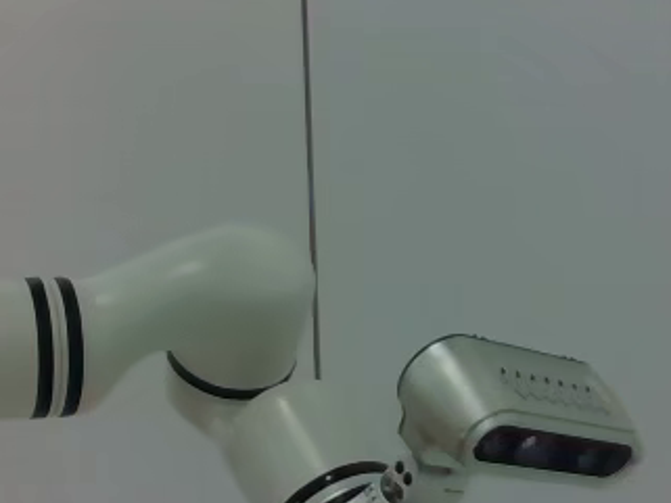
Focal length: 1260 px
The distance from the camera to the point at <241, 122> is 75.2 cm.
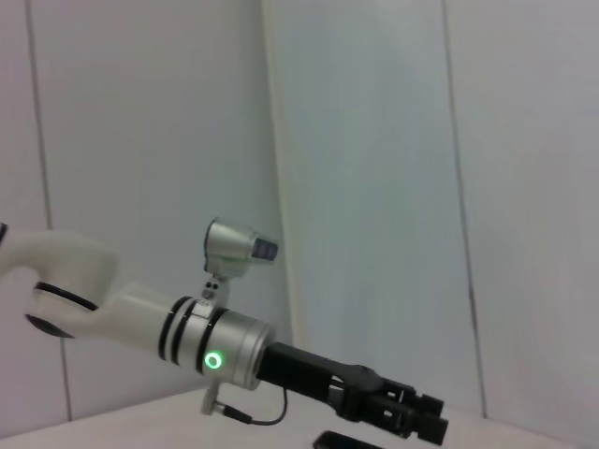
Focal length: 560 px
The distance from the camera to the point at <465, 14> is 69.8 cm.
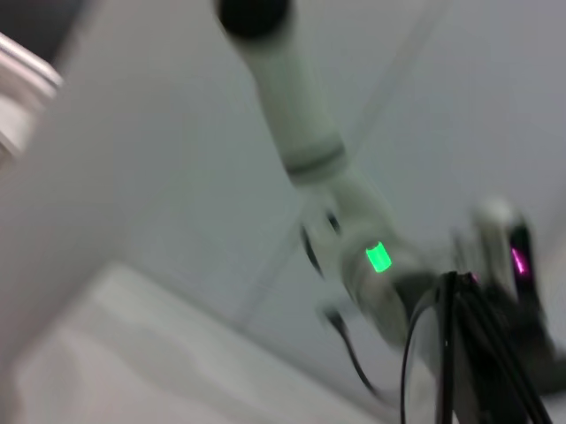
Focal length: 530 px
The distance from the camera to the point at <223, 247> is 63.8 cm.
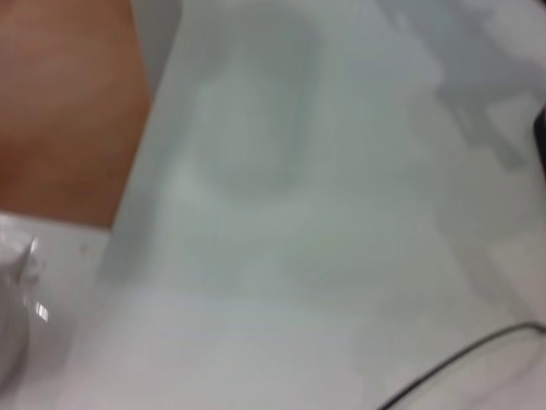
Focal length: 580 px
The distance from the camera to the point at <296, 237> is 36.8 cm.
